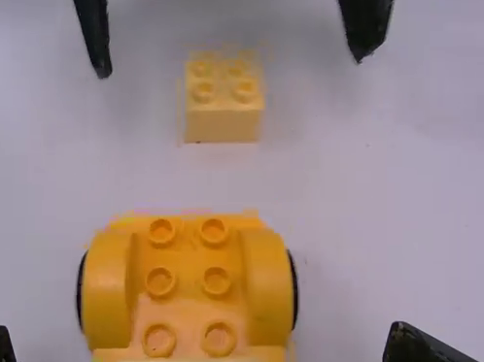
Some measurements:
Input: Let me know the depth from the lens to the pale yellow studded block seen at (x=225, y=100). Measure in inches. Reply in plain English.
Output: From the lens, the pale yellow studded block seen at (x=225, y=100) is about 6 inches away.
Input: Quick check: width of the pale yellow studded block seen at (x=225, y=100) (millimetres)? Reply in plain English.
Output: The pale yellow studded block seen at (x=225, y=100) measures 32 millimetres across.
